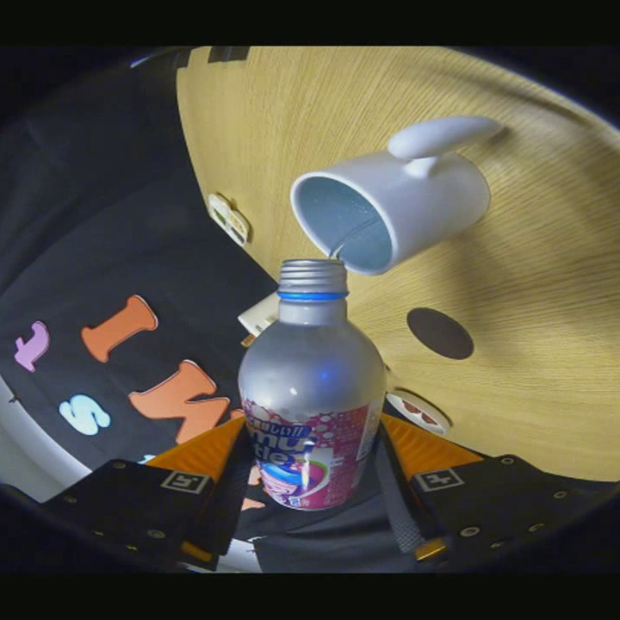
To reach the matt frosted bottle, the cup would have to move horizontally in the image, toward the left.
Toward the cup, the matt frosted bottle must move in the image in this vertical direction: up.
